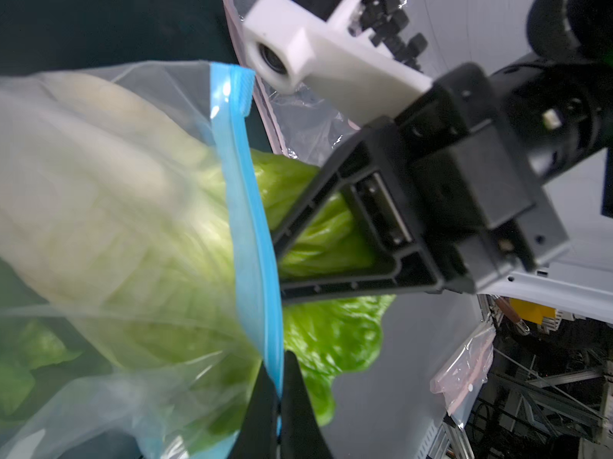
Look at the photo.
From the lens, point (405, 339) is about 55.1 centimetres away.
Comparing how far point (489, 22) and point (81, 35) are from the camera, the farther is point (489, 22).
From the lens, point (267, 368) is about 8.2 centimetres away.
From the lens, point (484, 37) is about 46.9 centimetres away.
The image puts point (455, 31) at a depth of 48.6 centimetres.
As far as I can tell, point (294, 40) is 10.3 centimetres from the camera.
